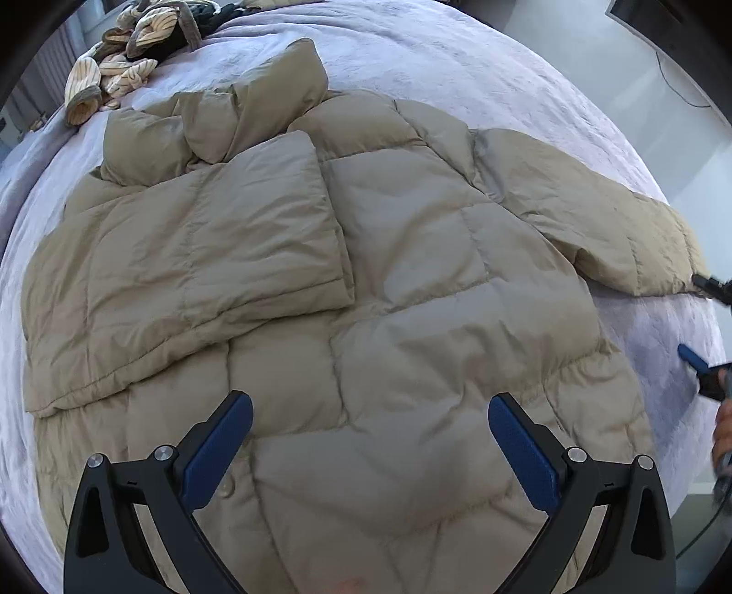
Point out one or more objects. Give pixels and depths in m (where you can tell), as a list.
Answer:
- floor (663, 92)
- tan puffer jacket (389, 273): 0.161 m

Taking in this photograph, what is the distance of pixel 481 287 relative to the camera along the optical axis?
0.156 m

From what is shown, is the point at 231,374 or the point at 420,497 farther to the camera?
the point at 231,374

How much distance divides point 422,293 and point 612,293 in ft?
0.568

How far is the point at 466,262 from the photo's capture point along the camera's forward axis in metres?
0.161

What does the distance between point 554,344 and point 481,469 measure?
84 mm

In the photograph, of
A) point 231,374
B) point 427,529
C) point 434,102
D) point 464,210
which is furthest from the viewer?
point 434,102

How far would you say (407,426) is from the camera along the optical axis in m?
0.130

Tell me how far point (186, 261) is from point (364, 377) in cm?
11.9

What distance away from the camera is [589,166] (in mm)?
244

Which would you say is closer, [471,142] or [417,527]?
[417,527]

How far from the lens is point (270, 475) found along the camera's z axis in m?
0.118

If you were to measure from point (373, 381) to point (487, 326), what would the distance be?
0.227 feet

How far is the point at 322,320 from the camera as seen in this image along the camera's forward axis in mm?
151

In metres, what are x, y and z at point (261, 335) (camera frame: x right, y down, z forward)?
(-0.059, 0.013, 0.148)

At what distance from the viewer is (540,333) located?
14.4 centimetres

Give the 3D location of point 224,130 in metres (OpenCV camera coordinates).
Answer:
(-0.109, -0.137, 0.162)

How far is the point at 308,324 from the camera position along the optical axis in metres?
0.150
